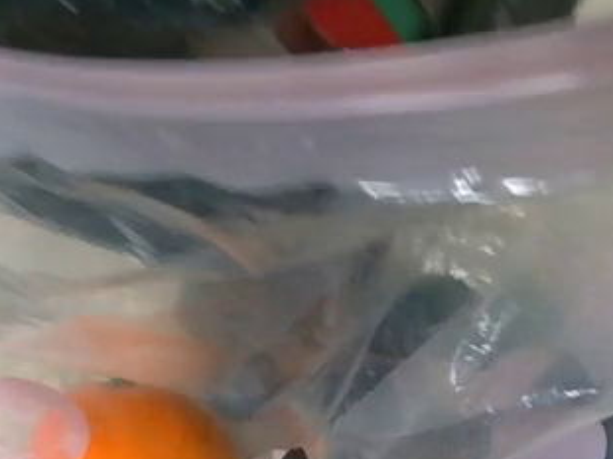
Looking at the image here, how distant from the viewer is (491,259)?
0.684ft

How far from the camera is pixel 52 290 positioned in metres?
0.215

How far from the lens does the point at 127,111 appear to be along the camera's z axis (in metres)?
0.086

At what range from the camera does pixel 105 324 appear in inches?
8.41

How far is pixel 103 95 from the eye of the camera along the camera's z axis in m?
0.085

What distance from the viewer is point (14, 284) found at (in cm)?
21.6

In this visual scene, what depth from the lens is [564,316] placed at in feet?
0.676
